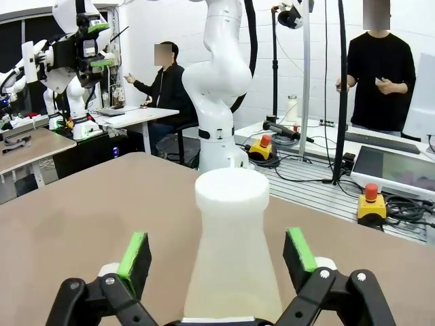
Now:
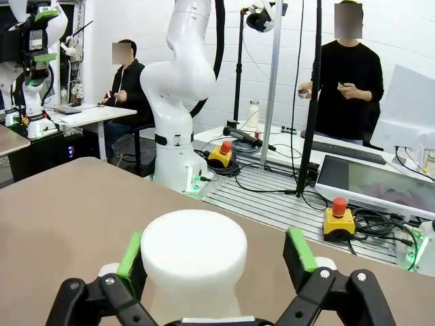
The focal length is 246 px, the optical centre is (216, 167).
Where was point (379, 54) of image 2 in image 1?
[410, 44]
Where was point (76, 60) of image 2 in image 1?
[114, 64]
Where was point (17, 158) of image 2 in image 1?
[63, 160]
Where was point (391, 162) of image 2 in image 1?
[425, 151]
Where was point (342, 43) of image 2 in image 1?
[372, 34]
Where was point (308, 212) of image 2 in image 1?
[344, 199]
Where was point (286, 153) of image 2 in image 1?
[324, 144]
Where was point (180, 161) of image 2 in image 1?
[223, 153]
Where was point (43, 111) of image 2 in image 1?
[88, 114]
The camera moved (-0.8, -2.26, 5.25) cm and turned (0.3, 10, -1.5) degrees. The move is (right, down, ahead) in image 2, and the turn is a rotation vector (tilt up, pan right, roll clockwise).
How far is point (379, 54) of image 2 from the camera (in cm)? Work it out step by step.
Same point in image 1: (410, 44)
Lens distortion: too large to triangulate
Depth ~ 200.4 cm
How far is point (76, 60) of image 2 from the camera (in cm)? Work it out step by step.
Same point in image 1: (114, 64)
Lens distortion: too large to triangulate
Depth ~ 382.6 cm
